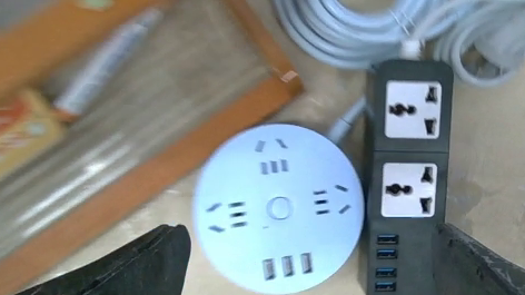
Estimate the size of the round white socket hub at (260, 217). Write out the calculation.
Real size ≈ 10.7 cm
Opposite edges: (203, 246), (354, 171)
Apparent size = sqrt((354 - 203)^2 + (246 - 171)^2) = 169 px
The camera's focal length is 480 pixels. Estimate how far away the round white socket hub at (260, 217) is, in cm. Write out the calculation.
Depth = focal length * real size / apparent size = 480 * 10.7 / 169 = 30.4 cm
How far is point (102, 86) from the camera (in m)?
0.33
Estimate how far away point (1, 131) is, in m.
0.29
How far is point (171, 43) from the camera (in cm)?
33.5
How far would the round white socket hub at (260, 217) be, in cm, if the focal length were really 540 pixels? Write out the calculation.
Depth = focal length * real size / apparent size = 540 * 10.7 / 169 = 34.2 cm
